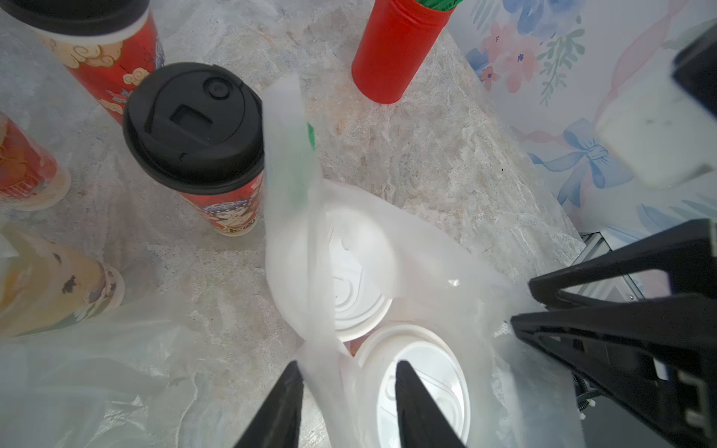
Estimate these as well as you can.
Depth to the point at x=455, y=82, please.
51.2 centimeters
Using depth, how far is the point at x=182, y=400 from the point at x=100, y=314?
11.7 centimeters
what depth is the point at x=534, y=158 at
58.6 centimeters
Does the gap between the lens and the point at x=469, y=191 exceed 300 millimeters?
yes
